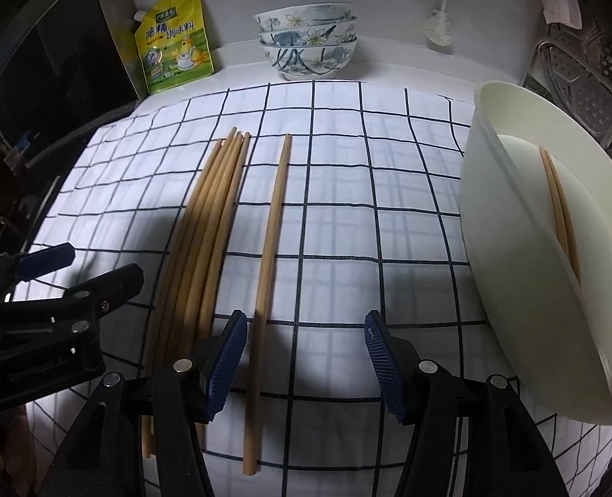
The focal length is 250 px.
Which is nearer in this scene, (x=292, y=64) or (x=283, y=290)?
(x=283, y=290)

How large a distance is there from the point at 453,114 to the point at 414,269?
0.18 meters

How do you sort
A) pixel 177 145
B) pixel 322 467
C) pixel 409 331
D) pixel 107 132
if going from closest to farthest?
pixel 322 467 < pixel 409 331 < pixel 177 145 < pixel 107 132

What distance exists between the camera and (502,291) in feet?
0.30

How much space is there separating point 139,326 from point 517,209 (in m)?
0.21

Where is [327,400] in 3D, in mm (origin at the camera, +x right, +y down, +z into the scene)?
(11, 74, 107)

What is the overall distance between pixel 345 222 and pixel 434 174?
0.09 meters

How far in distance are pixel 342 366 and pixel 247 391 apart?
0.163 feet

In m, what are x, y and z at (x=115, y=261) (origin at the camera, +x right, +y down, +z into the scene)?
(-0.145, 0.008, 0.153)

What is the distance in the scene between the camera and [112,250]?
157 mm

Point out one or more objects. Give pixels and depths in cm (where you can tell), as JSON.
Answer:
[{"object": "pouch", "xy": [174, 48]}, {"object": "cloth", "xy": [345, 183], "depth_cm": 17.2}, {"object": "dish", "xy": [505, 233], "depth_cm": 8.3}, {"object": "single chopstick", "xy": [269, 274], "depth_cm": 14.0}]

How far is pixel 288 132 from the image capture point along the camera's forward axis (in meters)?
0.20

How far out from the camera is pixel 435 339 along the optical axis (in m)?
0.12

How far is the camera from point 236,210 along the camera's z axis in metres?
0.17

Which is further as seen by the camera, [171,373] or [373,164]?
[373,164]

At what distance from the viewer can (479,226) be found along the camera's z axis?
0.358ft

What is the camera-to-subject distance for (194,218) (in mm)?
161

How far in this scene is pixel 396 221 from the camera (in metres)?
0.15
